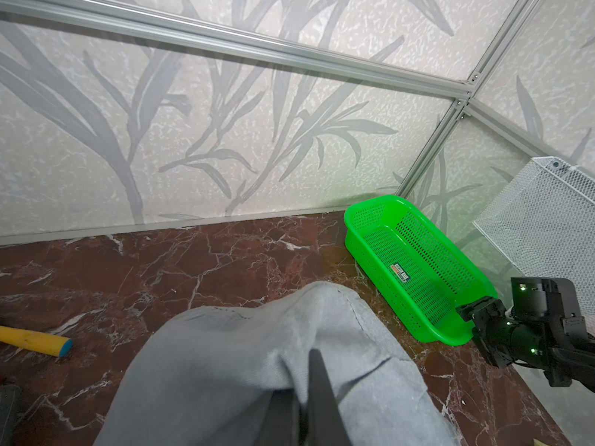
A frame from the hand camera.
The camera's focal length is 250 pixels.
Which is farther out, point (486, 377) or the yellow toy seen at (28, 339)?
point (486, 377)
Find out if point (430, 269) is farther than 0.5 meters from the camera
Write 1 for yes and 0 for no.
1
